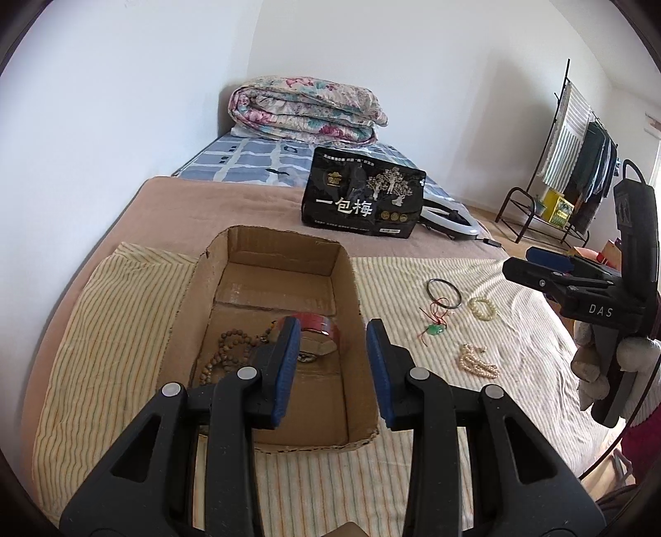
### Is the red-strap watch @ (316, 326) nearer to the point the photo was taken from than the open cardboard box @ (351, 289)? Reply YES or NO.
YES

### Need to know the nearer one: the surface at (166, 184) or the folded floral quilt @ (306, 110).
surface at (166, 184)

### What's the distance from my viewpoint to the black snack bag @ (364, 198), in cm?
48.0

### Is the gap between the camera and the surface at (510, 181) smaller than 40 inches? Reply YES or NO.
NO

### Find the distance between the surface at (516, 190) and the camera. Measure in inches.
66.7

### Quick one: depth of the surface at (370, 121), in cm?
106.8

